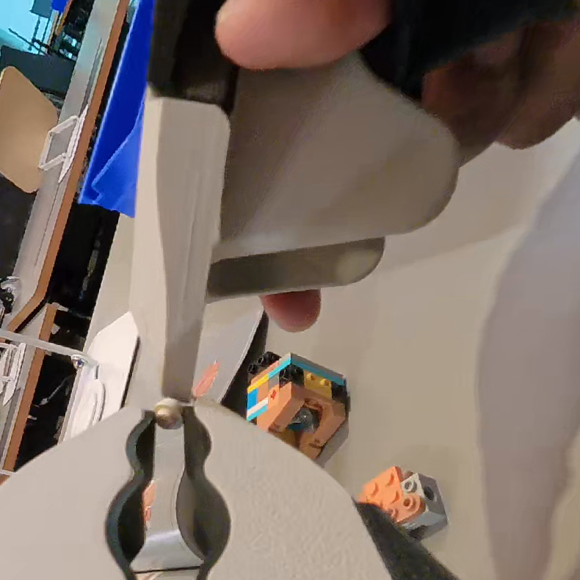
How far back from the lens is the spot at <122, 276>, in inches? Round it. 27 in.
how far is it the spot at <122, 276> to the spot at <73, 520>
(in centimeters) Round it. 63 cm.
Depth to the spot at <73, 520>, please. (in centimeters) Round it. 8 cm.
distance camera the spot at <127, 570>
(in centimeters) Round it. 7 cm.
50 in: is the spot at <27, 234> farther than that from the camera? Yes.
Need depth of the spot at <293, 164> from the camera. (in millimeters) 124 mm.
